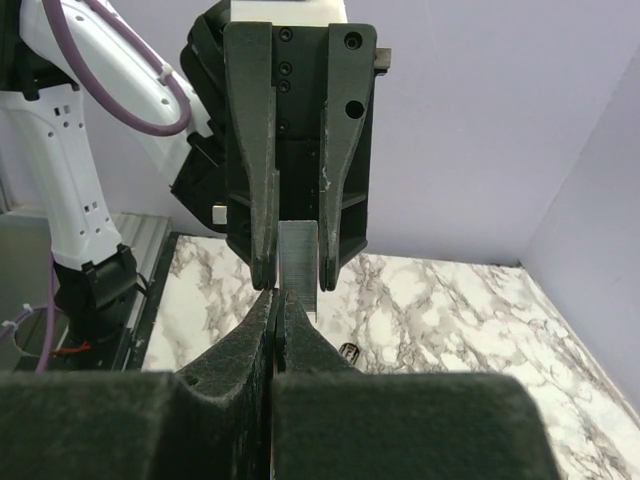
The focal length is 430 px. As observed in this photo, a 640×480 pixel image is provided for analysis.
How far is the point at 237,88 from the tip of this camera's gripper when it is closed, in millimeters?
90

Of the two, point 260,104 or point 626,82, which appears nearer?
point 260,104

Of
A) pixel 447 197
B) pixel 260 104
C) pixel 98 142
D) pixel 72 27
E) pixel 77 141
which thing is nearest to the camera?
pixel 260 104

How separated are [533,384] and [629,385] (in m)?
0.151

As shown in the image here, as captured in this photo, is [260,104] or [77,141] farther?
[77,141]

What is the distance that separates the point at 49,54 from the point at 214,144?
164mm

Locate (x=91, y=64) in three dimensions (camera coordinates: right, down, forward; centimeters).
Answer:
(-17.9, -13.7, 32.9)

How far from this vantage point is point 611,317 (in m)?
0.724

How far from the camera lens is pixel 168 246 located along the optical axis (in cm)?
76.6

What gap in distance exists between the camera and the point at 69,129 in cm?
41.3

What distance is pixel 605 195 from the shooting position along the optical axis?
29.82 inches

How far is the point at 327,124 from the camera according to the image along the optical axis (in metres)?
0.175

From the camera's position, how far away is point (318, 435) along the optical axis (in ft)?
0.101

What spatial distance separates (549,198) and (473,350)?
0.378 m

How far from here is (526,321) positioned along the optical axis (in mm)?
785

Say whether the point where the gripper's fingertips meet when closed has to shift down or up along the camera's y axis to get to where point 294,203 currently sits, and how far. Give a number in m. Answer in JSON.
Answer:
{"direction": "up", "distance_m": 0.037}

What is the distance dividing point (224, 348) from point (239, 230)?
119 mm

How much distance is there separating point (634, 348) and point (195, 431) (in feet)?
2.690

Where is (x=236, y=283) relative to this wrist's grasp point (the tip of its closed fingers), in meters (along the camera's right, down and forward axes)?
(-0.128, 0.053, 0.572)

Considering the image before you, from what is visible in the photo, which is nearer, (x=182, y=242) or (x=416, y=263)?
(x=182, y=242)

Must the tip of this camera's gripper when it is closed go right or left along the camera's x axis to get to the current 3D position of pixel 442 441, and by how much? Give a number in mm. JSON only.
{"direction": "right", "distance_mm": 21}

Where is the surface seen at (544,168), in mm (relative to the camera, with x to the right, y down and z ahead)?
(422, -135, 837)

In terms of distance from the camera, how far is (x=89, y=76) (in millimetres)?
330

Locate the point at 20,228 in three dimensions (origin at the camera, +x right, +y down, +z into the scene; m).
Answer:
(-0.518, -0.020, 0.720)

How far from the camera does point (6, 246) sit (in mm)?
678

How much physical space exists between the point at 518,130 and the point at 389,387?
2.795ft

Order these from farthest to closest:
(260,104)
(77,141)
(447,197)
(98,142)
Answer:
(447,197)
(98,142)
(77,141)
(260,104)
